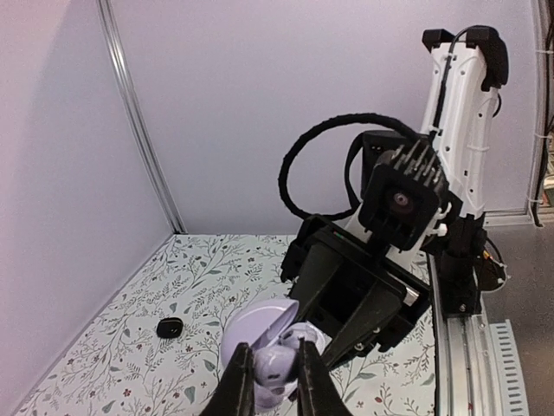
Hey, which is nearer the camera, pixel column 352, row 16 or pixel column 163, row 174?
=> pixel column 352, row 16
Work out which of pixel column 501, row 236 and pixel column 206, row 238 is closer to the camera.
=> pixel column 501, row 236
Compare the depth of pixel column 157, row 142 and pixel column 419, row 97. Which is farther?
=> pixel column 157, row 142
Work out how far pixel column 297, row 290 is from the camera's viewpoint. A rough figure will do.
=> 15 cm
